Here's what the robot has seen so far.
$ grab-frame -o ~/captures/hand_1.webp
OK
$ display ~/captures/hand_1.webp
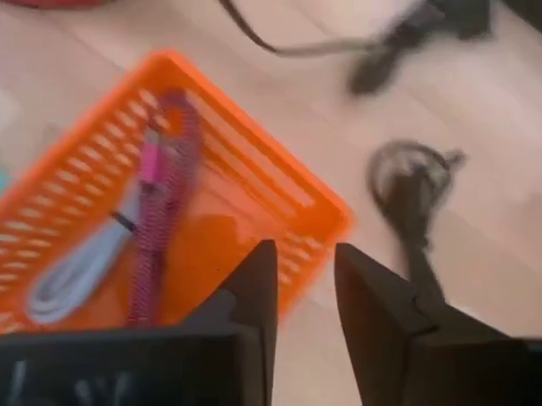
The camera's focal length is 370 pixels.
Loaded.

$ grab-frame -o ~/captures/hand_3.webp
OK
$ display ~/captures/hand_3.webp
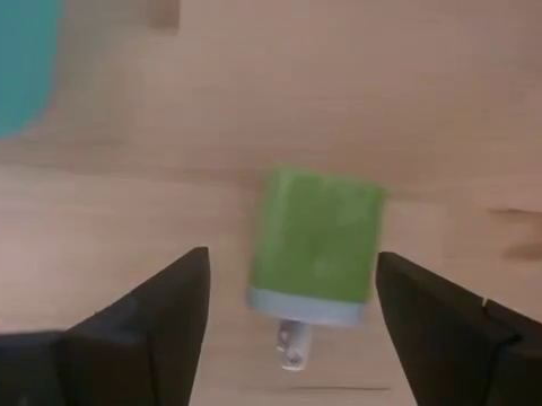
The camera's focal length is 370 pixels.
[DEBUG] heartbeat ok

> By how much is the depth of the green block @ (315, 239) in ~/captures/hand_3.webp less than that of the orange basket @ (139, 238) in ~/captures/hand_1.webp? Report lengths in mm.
74 mm
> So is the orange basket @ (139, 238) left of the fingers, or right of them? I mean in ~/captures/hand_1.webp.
left
